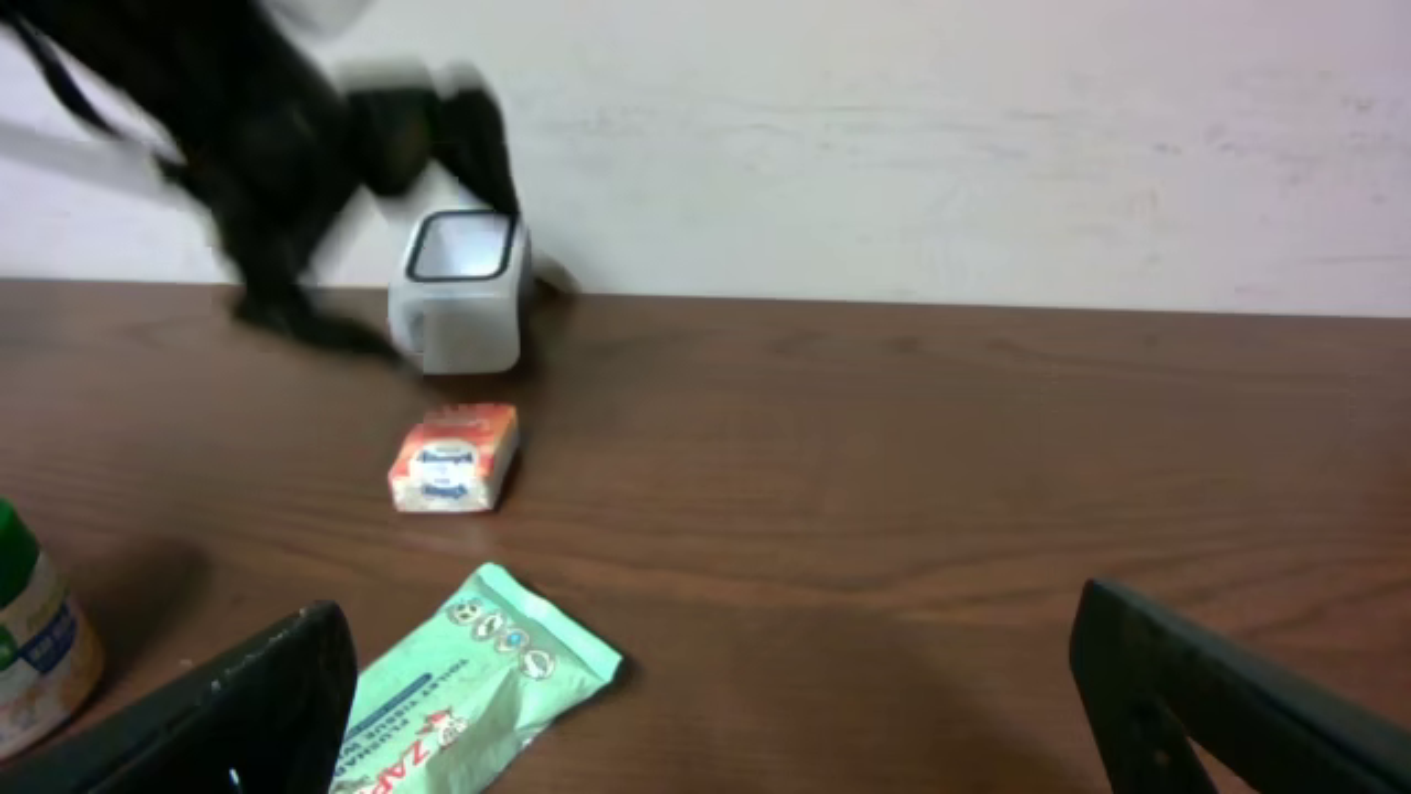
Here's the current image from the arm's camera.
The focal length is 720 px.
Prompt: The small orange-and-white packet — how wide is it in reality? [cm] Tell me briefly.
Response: 5.7 cm wide.

